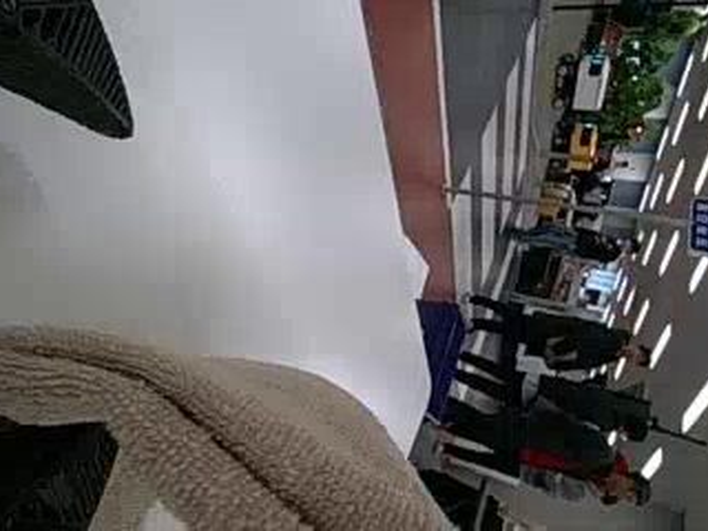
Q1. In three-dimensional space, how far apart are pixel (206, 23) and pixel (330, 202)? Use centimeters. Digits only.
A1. 17.9

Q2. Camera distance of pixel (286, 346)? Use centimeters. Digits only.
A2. 37.6

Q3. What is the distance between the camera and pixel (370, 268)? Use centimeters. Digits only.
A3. 49.4

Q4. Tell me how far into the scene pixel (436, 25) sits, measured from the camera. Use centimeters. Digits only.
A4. 284.4

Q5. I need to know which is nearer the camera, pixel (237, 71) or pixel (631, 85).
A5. pixel (237, 71)

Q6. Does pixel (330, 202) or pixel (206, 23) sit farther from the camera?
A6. pixel (330, 202)

